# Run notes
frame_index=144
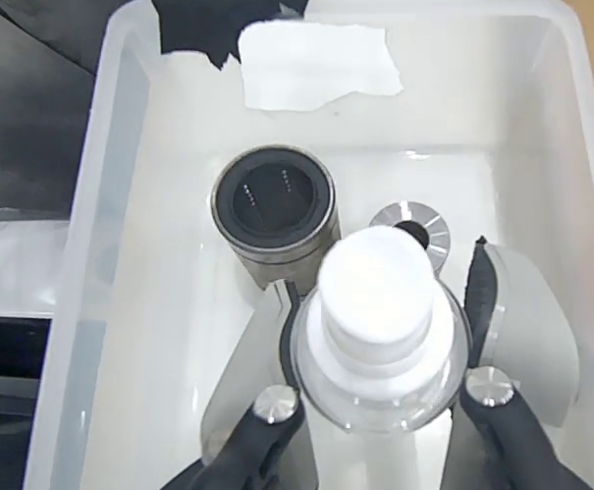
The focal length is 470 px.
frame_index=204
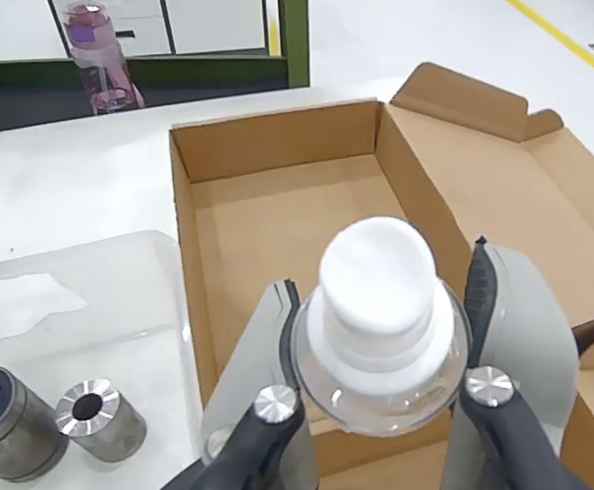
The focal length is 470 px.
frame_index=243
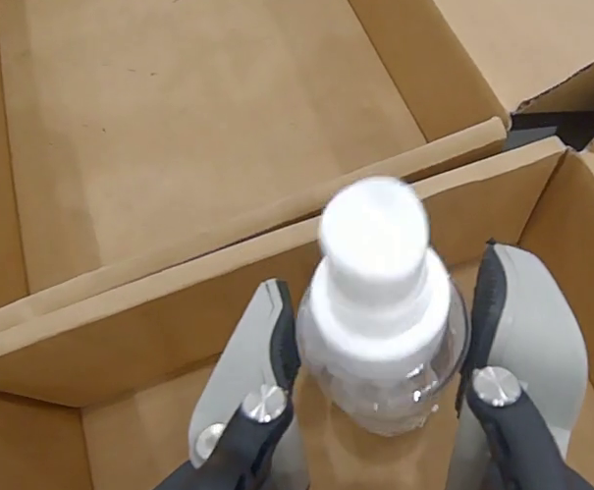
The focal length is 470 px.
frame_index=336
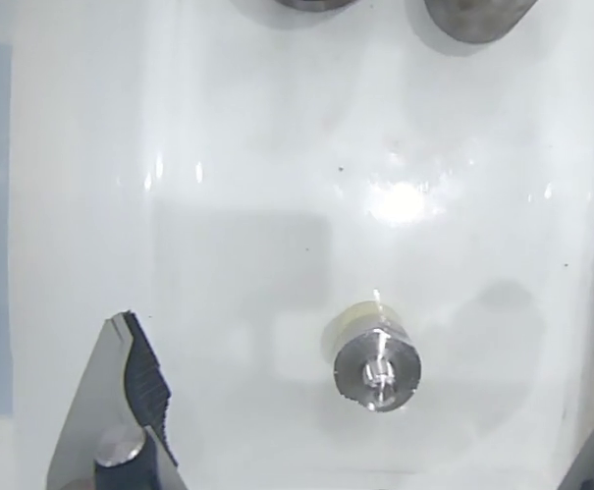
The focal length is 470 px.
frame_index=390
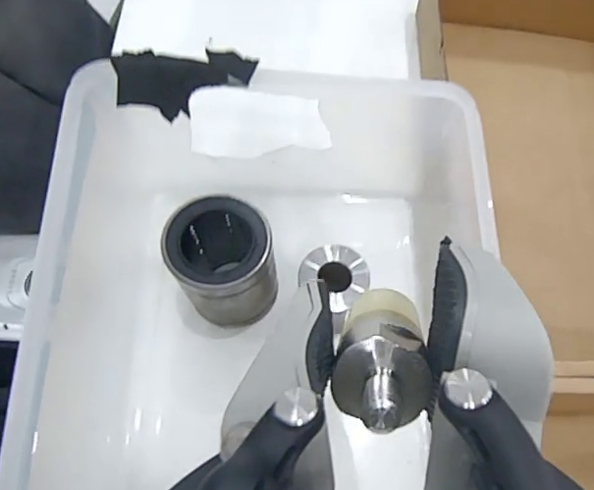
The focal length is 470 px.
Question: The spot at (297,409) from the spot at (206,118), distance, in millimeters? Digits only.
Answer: 215

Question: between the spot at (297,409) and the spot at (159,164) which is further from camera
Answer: spot at (159,164)

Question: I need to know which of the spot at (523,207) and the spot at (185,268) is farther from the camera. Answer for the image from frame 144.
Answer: spot at (185,268)

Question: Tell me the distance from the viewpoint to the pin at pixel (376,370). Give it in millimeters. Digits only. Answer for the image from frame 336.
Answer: 126

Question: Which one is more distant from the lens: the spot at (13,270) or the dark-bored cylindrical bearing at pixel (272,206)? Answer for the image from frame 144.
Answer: spot at (13,270)

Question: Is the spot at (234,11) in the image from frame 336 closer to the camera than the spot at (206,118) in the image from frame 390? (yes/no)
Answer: Yes.

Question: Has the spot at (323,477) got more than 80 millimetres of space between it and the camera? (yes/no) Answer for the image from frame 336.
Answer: Yes.

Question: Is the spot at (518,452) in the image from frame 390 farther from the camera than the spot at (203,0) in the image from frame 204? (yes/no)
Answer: No.

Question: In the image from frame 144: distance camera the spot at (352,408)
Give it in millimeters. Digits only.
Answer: 96

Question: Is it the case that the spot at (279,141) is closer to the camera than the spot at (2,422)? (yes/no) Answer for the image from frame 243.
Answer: No.

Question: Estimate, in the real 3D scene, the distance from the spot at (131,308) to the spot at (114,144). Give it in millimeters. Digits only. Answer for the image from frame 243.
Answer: 144

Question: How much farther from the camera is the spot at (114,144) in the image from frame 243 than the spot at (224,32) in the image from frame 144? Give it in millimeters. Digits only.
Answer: 53

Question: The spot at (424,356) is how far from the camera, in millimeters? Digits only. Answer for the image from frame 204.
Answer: 89

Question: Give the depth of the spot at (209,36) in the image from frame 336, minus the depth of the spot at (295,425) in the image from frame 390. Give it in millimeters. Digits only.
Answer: 89

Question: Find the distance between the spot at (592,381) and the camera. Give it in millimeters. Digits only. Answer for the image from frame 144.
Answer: 152

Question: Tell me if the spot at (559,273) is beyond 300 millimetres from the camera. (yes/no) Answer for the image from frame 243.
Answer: No.

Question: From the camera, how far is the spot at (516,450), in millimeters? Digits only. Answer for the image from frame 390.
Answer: 70

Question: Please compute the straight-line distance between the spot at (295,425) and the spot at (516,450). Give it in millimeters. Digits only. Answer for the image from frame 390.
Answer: 39

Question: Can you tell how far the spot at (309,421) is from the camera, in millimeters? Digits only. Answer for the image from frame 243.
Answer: 192

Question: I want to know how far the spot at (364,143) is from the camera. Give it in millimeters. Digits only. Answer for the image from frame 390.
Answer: 285

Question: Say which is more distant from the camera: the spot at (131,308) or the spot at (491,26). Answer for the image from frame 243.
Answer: spot at (491,26)

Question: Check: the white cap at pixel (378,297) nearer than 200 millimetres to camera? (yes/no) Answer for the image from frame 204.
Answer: Yes.

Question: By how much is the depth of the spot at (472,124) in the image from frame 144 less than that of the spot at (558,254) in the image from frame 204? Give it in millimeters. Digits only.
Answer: 130

